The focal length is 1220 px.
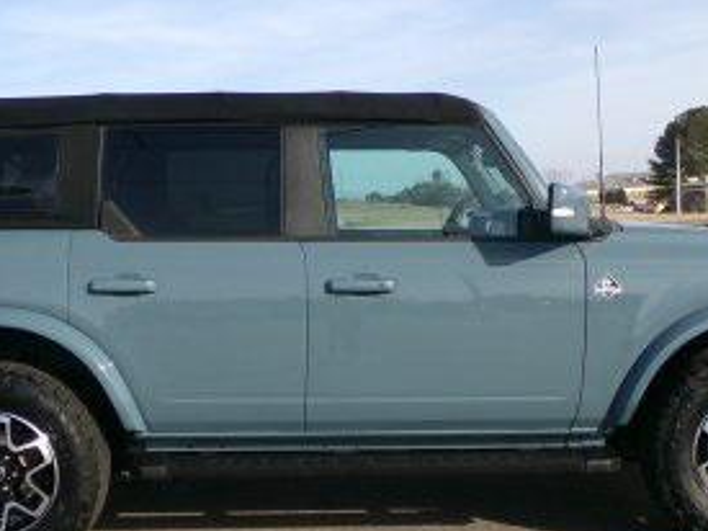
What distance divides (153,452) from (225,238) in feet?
3.12

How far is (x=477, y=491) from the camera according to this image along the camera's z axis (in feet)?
20.4

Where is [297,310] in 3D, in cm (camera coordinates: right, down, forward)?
(-23, 19, 499)

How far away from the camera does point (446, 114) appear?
5.20 m

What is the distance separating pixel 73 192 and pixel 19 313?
551 millimetres

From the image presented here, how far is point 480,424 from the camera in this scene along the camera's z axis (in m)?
5.08

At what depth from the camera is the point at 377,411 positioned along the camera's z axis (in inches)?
199

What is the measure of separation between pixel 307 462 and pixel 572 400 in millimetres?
1135

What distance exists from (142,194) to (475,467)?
1802 mm

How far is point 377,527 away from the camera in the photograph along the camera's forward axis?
219 inches

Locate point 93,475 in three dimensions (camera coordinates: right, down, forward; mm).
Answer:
(-1061, 857, 4961)

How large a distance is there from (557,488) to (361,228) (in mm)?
1997

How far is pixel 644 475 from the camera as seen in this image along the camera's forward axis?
16.8 ft

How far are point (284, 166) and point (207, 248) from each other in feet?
1.58

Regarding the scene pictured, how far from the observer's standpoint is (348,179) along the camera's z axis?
516 centimetres

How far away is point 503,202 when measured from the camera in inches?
201

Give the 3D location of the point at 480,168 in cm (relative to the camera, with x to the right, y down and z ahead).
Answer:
(54, -41, 518)

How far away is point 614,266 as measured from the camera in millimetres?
5047
